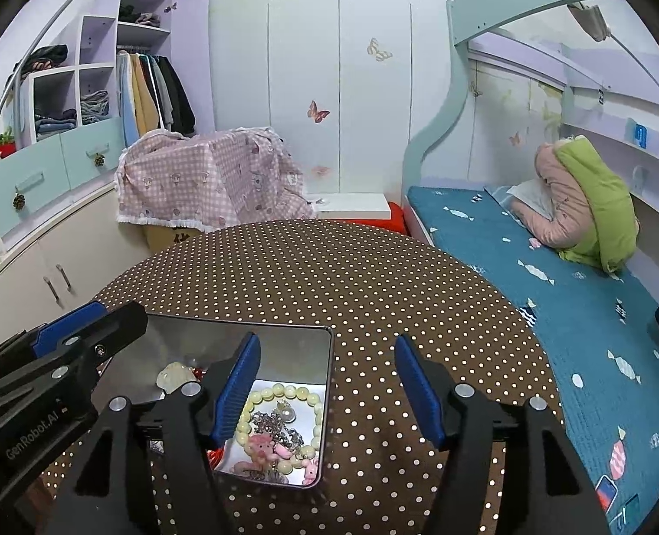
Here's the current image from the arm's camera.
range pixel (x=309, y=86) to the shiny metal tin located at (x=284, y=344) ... 147.2cm.
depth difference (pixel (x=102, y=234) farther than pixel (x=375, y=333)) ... 50.4cm.
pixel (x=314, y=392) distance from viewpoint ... 17.8cm.
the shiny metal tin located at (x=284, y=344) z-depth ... 16.0cm.
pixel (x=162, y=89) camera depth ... 93.4cm.
